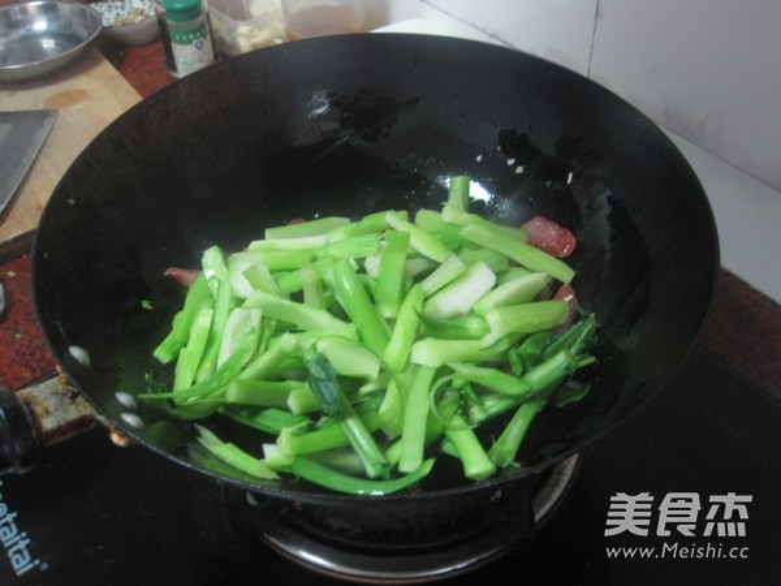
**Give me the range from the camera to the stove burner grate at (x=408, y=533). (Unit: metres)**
0.505 meters.

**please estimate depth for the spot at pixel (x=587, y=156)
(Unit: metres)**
0.562 meters.

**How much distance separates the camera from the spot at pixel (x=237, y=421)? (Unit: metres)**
0.516 meters.

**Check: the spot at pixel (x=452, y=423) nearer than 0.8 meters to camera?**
Yep.

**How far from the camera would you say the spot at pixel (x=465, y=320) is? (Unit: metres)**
0.535 meters.

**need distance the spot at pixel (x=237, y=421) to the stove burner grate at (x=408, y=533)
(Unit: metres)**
0.096 meters.

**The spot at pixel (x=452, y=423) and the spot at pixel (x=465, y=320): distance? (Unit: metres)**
0.060 meters.

